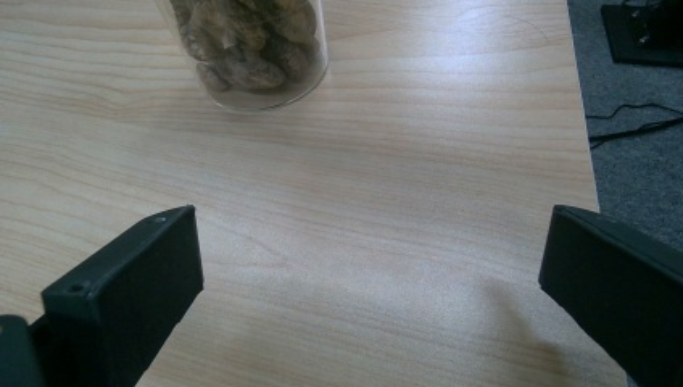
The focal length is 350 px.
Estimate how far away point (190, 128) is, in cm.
15.7
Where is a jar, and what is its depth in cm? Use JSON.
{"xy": [250, 47], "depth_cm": 13.4}
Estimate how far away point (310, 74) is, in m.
0.157
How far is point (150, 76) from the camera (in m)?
0.179
